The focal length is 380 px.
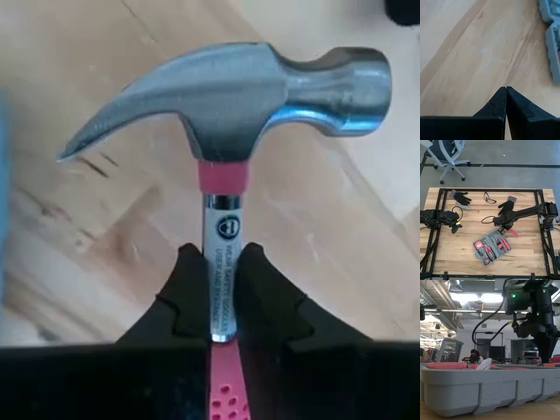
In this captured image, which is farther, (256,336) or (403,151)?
(403,151)

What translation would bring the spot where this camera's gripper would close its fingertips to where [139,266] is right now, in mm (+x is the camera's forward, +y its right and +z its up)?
(31, -30, -2)

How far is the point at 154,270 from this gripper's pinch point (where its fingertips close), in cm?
4.1

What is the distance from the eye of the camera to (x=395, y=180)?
0.143 metres

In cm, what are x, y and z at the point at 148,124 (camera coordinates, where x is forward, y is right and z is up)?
(12.1, -2.0, 2.8)

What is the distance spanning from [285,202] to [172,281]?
0.227ft

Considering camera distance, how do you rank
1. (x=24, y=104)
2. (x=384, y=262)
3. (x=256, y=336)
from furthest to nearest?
(x=384, y=262)
(x=24, y=104)
(x=256, y=336)

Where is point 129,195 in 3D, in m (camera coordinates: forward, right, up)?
(0.129, -0.028, 0.005)

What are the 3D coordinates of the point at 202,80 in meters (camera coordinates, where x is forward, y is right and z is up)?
(0.085, -0.002, 0.029)

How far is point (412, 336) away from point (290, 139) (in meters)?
0.111

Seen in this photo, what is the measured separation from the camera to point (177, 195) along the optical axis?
0.132m

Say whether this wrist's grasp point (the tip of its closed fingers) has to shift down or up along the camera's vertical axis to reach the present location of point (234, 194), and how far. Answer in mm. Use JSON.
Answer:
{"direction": "up", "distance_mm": 23}

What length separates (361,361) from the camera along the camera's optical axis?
41 mm

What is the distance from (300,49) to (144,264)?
0.296 feet

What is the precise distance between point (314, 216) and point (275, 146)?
0.105 feet

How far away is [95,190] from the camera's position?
127 mm

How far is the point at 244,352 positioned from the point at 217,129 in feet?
0.168

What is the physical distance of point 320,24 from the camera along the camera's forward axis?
11.8 cm

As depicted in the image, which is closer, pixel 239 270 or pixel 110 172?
pixel 239 270

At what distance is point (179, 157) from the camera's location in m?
0.127

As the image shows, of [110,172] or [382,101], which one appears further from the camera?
[110,172]

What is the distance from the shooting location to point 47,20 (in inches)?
4.16

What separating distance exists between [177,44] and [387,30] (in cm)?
6.7

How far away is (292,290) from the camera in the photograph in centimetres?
8.2

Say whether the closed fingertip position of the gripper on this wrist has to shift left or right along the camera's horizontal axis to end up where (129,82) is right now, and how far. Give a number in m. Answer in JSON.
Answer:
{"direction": "left", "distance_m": 0.029}

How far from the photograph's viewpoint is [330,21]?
11.9cm

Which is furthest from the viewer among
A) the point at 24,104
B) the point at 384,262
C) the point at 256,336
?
the point at 384,262
